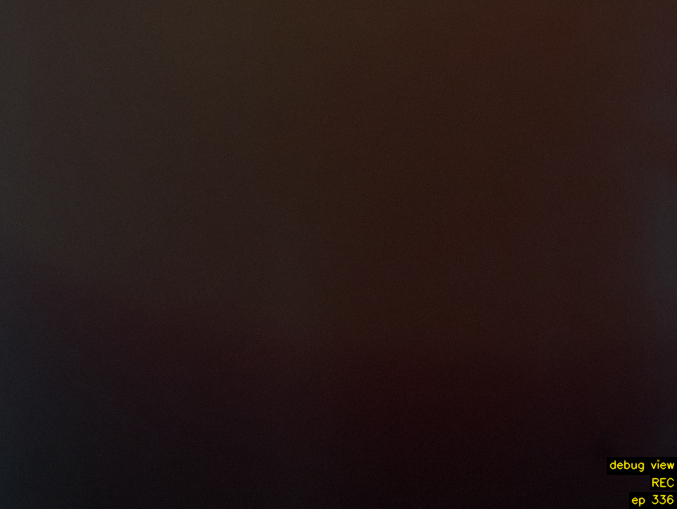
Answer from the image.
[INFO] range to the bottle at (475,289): 7 cm
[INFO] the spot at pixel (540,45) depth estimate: 7 cm
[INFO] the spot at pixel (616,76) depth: 7 cm
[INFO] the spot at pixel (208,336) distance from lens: 7 cm
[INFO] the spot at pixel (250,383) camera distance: 7 cm
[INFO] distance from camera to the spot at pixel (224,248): 7 cm
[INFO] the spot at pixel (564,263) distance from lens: 7 cm
